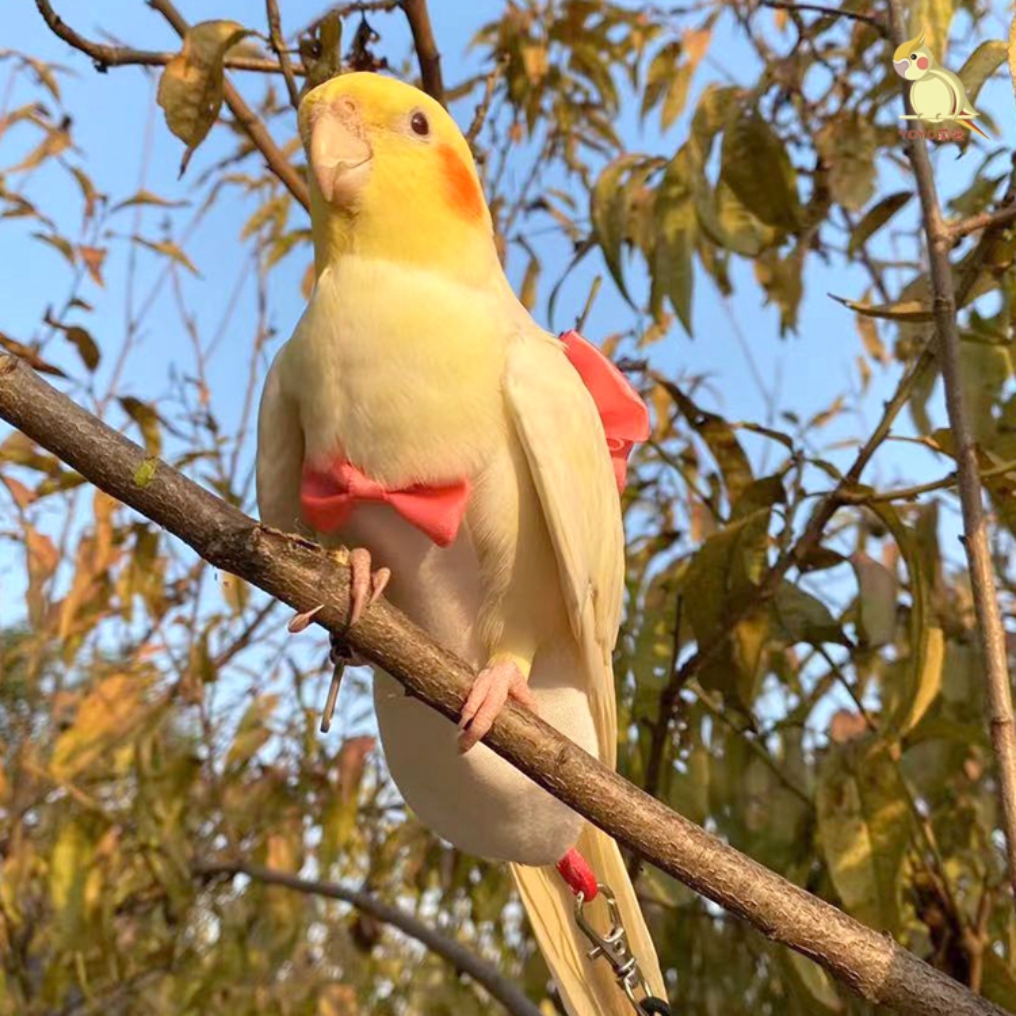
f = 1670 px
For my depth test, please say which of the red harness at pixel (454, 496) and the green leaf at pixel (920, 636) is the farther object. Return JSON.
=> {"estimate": "green leaf"}
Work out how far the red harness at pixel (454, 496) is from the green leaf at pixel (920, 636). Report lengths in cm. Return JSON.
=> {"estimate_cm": 14.9}
